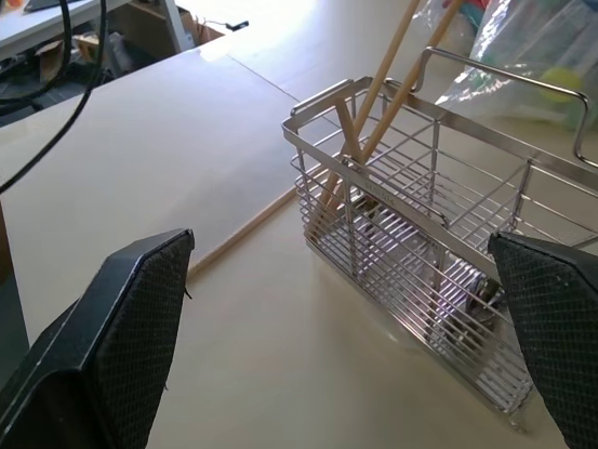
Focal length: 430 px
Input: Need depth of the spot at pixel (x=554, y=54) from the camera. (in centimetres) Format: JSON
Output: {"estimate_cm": 43.7}
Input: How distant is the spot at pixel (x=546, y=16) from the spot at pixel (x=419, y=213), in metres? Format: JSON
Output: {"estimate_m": 0.369}
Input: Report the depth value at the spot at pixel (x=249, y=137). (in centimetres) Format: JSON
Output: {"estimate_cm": 53.4}
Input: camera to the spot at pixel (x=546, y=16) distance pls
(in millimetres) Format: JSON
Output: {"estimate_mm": 451}
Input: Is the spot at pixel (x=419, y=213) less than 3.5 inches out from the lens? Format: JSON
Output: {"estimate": false}
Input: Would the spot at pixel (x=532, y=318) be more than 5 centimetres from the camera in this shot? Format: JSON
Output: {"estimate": true}
